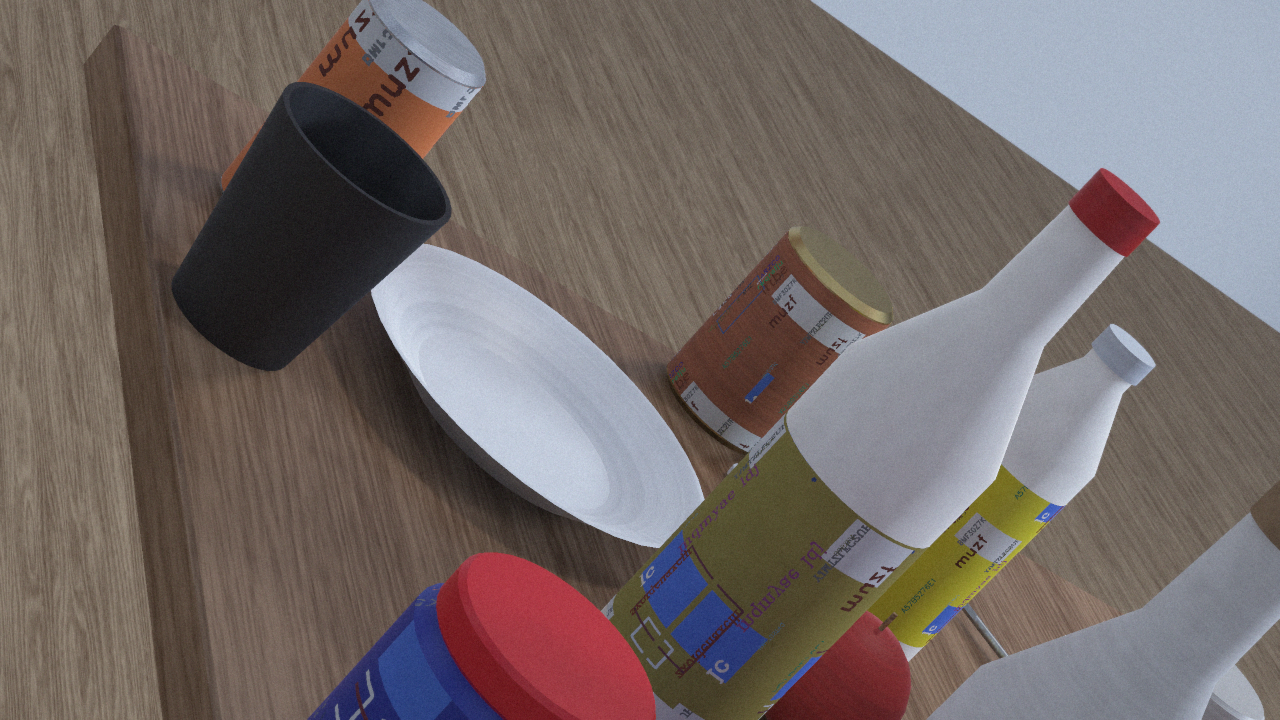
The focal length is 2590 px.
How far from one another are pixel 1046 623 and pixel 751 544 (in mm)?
589

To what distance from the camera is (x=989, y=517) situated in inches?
50.10

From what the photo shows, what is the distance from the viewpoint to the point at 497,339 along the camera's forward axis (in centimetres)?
126.4

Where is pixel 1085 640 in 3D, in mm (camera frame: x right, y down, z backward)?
(138, 87, -802)

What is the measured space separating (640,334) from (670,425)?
0.09 m

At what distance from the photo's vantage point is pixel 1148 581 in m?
4.40

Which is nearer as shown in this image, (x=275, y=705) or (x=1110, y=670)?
(x=1110, y=670)

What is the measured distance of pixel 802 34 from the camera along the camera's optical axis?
584.3 centimetres

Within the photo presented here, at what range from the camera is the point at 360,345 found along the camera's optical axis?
116.8 cm

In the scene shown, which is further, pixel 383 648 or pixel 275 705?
pixel 275 705

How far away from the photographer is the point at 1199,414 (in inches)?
223.16

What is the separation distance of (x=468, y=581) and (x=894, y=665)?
1.260 feet

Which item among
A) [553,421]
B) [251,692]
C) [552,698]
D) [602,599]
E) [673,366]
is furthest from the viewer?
[673,366]

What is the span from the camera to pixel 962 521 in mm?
1276

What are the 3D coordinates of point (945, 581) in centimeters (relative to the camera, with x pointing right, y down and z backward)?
(15.2, 11.0, -128.8)

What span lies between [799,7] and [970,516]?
4.86m

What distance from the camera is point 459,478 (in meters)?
1.13
